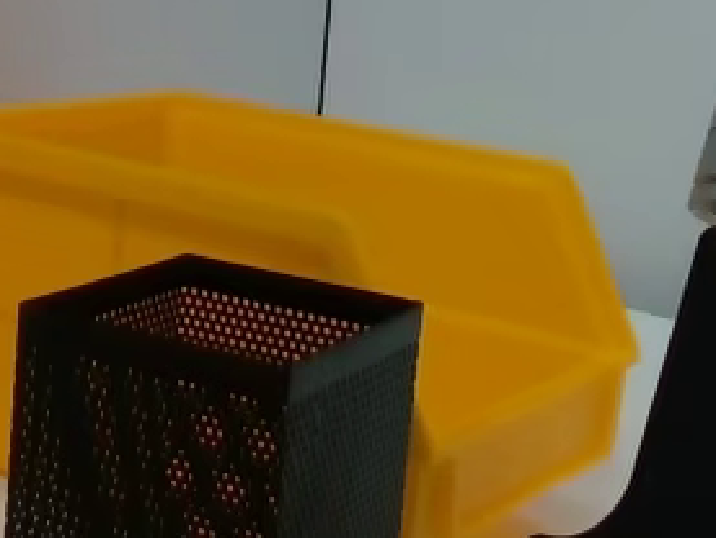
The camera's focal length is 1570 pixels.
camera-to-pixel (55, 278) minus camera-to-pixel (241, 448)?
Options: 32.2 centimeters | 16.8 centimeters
16.8 centimeters
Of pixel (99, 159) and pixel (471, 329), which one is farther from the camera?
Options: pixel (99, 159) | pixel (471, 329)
pixel (471, 329)
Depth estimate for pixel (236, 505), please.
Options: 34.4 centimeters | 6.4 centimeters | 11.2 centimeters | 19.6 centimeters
34.4 centimeters
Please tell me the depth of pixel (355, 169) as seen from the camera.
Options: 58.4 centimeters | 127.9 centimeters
58.4 centimeters
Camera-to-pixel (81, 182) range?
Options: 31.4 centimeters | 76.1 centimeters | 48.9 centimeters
48.9 centimeters
